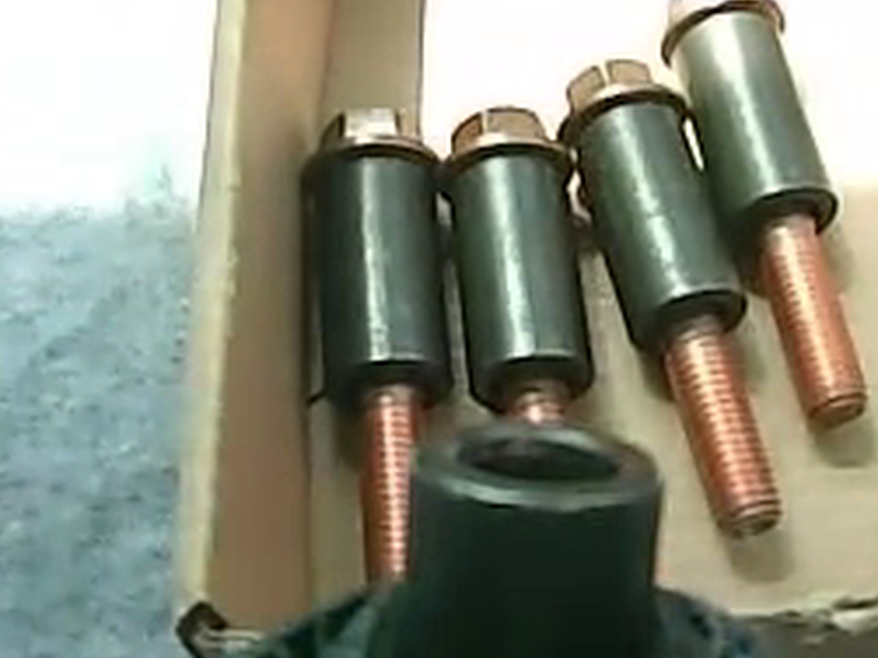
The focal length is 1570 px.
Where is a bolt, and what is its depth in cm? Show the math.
Location: (722, 33)
Endpoints: (722, 220), (831, 182)
Span in the image = sqrt((831 - 722)^2 + (220 - 182)^2) = 115 px
Actual span: about 1.7 cm
Depth = focal length * actual span / span in the image = 1570 * 1.7 / 115 = 23.2 cm
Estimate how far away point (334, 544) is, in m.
0.218
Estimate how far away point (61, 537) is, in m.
0.218
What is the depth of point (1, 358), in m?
0.232
